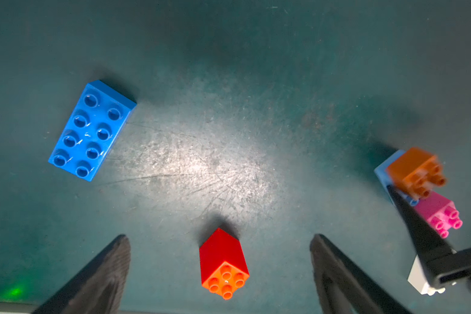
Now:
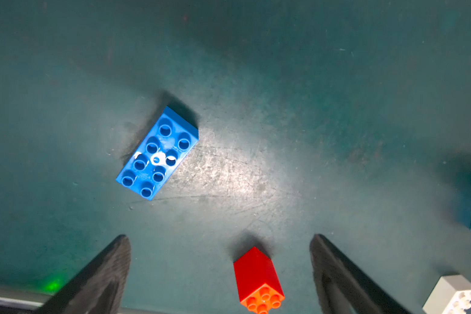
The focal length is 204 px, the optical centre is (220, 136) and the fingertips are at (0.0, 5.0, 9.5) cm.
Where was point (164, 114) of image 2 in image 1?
[89, 84]
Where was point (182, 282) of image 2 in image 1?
[147, 274]
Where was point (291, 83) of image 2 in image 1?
[228, 47]
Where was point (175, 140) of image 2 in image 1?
[104, 110]
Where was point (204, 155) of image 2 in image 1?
[147, 131]
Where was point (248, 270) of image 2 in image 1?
[214, 253]
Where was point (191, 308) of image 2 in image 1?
[162, 302]
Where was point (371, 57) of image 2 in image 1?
[306, 14]
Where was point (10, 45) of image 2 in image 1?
out of view
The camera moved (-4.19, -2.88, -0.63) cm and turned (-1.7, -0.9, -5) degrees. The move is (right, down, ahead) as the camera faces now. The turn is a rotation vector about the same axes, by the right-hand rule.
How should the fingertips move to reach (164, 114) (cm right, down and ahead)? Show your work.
In image 1: (89, 84)
Lens distortion: small
Without the rotation = (89, 84) rotated by (1.7, 0.9, 5) degrees = (98, 67)
Shift in x = 98 − 164 = -66 px
Pixels from centre = 98 − 220 = -122 px
Depth = (focal length × move right − pixels from centre × move ahead) ÷ shift = (204 × (-4.19) − (-122) × (-0.63)) ÷ (-66) = (-854.76 − 76.86) ÷ (-66) = -931.62 ÷ (-66) = 14.1 cm
Right of the camera = (x − centre x) × depth ÷ focal length = (164 − 220) × 14.1 ÷ 204 = -3.9 cm
Down from the camera = (y − centre y) × depth ÷ focal length = (114 − 136) × 14.1 ÷ 204 = -1.5 cm
From the fingertips = (right, down, depth) − fingertips = (-3.9, -1.5, 14.1) − (0.0, 5.0, 9.5) = (-3.9, -6.5, 4.6) cm
If I closed now, would that point be between the fingertips? no
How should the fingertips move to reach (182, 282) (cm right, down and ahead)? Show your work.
In image 1: (147, 274)
Lens distortion: small
Without the rotation = (147, 274) rotated by (1.7, 0.9, 5) degrees = (141, 258)
Shift in x = 141 − 182 = -41 px
Pixels from centre = 141 − 220 = -79 px
Depth = (focal length × move right − pixels from centre × move ahead) ÷ shift = (204 × (-4.19) − (-79) × (-0.63)) ÷ (-41) = (-854.76 − 49.77) ÷ (-41) = -904.53 ÷ (-41) = 22.1 cm
Right of the camera ≈ -4.1 cm
Down from the camera ≈ 14.9 cm
From the fingertips = (right, down, depth) − fingertips = (-4.1, 14.9, 22.1) − (0.0, 5.0, 9.5) = (-4.1, 9.9, 12.6) cm
If I closed now, would that point be between the fingertips? no
